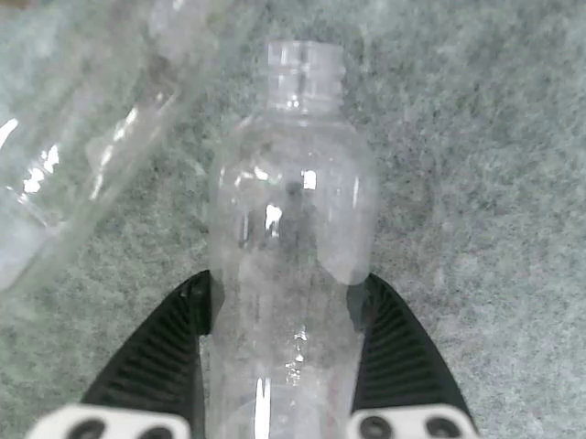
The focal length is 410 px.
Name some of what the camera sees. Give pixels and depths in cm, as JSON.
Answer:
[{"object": "open bottle", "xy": [293, 182], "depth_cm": 11.3}]

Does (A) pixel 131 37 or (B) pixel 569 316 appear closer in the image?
(A) pixel 131 37

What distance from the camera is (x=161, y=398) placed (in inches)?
3.28

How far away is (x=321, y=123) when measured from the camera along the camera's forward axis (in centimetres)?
11.1

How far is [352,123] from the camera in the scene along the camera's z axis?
116 millimetres

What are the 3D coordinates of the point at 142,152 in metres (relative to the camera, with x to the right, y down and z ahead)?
(-0.045, -0.019, 0.117)

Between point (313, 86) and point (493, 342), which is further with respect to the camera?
point (493, 342)

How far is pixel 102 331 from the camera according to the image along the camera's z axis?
0.440ft

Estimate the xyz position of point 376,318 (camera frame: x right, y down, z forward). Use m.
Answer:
(0.020, 0.026, 0.109)

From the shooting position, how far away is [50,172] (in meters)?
0.117

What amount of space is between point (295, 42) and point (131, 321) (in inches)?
3.91

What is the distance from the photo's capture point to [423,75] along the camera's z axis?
11.7 cm

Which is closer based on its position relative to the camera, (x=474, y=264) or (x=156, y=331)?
(x=156, y=331)

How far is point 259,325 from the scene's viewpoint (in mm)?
126

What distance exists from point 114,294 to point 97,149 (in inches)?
1.81

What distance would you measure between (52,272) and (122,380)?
6.0 cm

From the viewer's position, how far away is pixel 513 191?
13.2 centimetres
